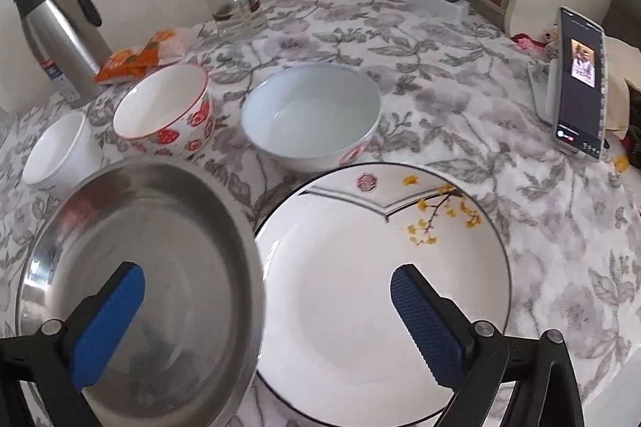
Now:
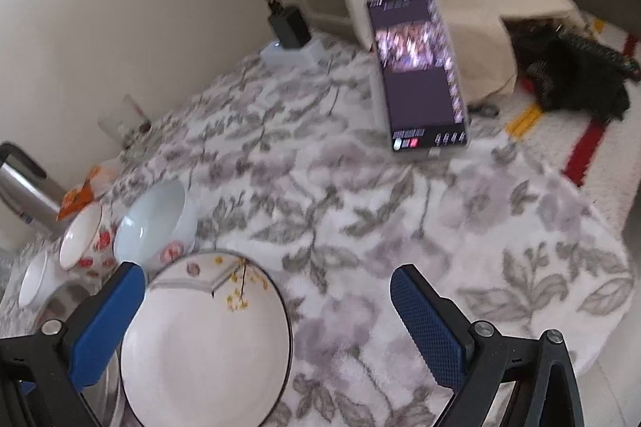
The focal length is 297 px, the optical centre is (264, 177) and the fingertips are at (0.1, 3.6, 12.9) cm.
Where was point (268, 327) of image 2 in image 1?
[460, 269]
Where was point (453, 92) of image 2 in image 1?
[601, 113]
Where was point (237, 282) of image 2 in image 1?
[424, 211]
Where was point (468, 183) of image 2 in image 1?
[595, 190]
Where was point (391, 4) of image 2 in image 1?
[578, 21]
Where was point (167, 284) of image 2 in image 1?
[324, 194]
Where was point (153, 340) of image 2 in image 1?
[293, 258]
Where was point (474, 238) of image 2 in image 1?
[598, 233]
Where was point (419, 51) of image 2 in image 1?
[587, 69]
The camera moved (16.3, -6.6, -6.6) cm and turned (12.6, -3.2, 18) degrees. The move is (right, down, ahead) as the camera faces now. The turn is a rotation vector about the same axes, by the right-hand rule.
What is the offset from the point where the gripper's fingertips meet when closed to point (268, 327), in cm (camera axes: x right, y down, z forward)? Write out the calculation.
Match in image 1: (460, 269)
Lens distortion: too large to triangulate
Estimated depth ≈ 21.4 cm
Right of the camera ≈ 0.3 cm
Down from the camera ≈ 11.9 cm
Offset = (right, down, depth) - fingertips = (0.3, 11.9, 21.4) - (0.1, 3.6, 12.9) = (0.2, 8.3, 8.5) cm
If I closed now, would that point be between the fingertips? no
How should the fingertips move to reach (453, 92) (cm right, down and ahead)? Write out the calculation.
Match in image 1: (601, 113)
Lens distortion: too large to triangulate
Estimated depth ≈ 21.2 cm
Right of the camera ≈ 16.4 cm
Down from the camera ≈ -7.4 cm
Offset = (right, down, depth) - fingertips = (16.4, -7.4, 21.2) - (0.1, 3.6, 12.9) = (16.3, -11.0, 8.3) cm
If I closed now, would that point be between the fingertips? no
